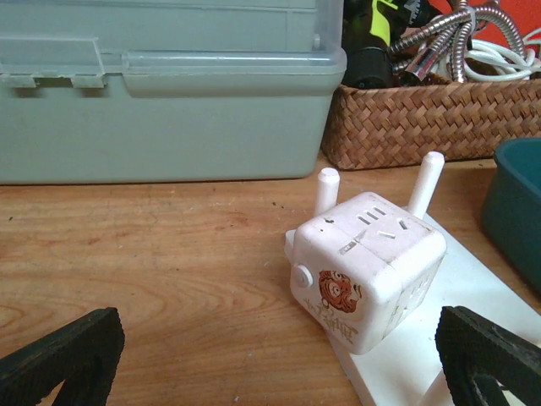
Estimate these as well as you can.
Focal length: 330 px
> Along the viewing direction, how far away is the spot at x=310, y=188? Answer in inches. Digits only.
12.5
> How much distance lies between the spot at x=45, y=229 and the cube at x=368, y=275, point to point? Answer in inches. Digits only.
10.0
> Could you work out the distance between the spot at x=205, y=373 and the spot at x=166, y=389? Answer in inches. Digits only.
0.8
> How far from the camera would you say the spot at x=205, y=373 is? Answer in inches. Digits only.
6.9
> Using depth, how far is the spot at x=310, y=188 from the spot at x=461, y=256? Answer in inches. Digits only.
5.6
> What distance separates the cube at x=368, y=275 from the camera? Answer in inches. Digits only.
5.5
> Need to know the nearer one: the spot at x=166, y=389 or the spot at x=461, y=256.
spot at x=166, y=389
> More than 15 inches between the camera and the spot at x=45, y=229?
nope
